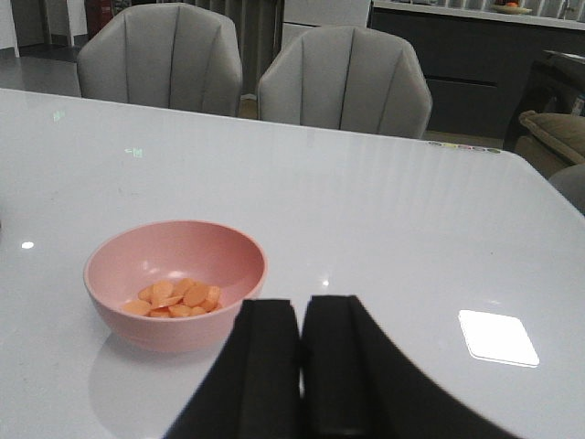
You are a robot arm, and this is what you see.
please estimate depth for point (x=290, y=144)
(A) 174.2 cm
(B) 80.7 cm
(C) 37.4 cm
(B)

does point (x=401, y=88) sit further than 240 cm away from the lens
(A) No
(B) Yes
(A)

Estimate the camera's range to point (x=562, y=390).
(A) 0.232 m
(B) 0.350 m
(B)

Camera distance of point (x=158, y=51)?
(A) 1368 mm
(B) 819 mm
(A)

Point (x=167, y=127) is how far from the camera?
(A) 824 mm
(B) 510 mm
(A)

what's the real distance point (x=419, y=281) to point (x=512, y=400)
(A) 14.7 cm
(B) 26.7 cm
(A)

